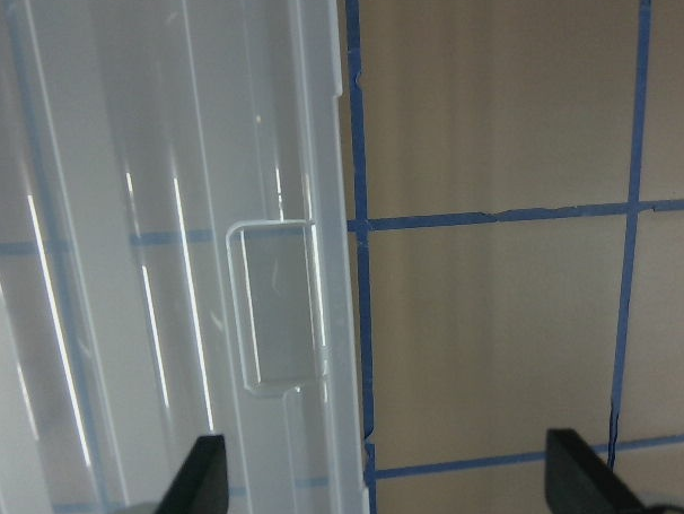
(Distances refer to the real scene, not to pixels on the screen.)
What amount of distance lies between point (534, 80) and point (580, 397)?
29.6cm

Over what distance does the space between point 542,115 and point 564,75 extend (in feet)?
0.12

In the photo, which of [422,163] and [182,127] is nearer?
[182,127]

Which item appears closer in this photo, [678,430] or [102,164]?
[102,164]

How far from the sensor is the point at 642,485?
537mm

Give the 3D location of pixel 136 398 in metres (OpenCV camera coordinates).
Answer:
(-0.176, 0.121, 0.451)

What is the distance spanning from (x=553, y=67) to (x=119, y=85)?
13.27 inches

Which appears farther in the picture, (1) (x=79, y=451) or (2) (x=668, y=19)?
(1) (x=79, y=451)

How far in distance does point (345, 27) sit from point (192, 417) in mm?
347

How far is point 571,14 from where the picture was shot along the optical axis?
1.348ft

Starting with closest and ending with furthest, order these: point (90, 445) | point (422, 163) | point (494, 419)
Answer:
point (422, 163)
point (90, 445)
point (494, 419)

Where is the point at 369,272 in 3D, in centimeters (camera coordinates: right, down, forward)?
(2.4, 1.3, 44.6)

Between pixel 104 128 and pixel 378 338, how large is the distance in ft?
0.91

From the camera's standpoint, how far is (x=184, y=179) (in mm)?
410

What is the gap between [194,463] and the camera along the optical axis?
0.13m

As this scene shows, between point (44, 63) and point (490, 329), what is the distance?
1.362 feet

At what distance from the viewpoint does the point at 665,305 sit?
0.49 meters

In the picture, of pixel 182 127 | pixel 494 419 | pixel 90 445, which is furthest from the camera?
pixel 494 419

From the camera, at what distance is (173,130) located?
1.312ft

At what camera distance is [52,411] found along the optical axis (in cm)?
44.5

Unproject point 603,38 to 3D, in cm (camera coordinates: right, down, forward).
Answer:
(21.0, -17.5, 41.8)

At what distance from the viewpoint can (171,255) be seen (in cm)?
42.4

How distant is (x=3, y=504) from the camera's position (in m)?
0.46
